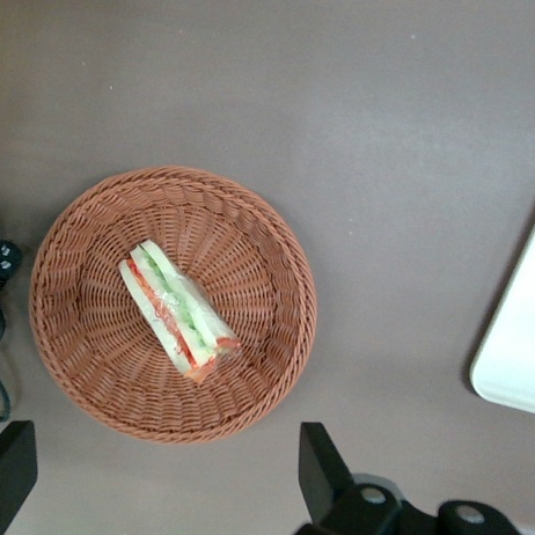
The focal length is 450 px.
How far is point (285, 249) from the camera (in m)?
0.429
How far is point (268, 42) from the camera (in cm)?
44.1
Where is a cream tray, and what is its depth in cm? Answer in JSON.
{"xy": [530, 336], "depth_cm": 49.3}
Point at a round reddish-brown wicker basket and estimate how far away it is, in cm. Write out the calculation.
Position in the image: (87, 371)
Opposite edges: (30, 305), (315, 305)
Size in the image = 315 - 30 = 285 px
Real size ≈ 28.9 cm
Depth = focal length * real size / size in the image = 450 * 28.9 / 285 = 45.6 cm
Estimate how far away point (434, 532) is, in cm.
9.7
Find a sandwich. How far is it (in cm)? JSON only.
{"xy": [177, 312], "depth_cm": 41.0}
